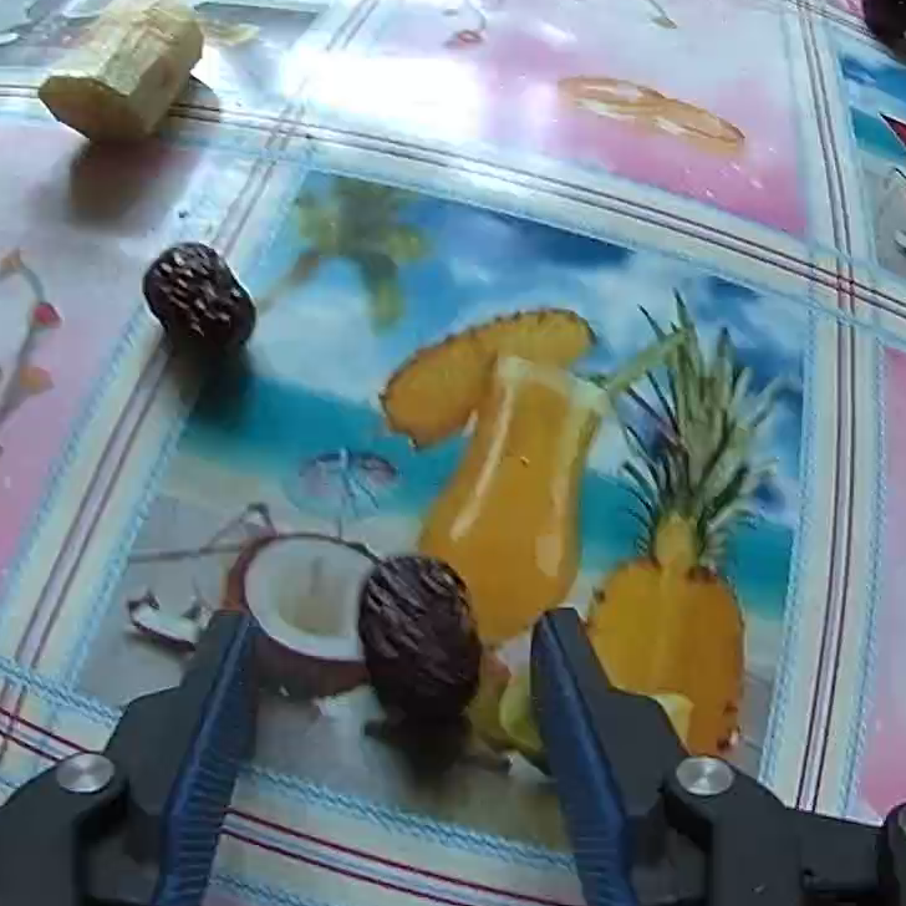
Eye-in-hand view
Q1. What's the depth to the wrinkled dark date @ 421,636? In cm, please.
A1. Around 12 centimeters.

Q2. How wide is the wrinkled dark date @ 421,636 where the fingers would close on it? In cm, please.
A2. Around 2 centimeters.

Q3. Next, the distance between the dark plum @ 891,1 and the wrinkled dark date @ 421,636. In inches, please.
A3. Around 11 inches.

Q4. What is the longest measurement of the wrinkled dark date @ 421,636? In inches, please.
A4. Around 1 inch.

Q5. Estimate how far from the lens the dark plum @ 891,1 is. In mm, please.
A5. Around 206 millimeters.

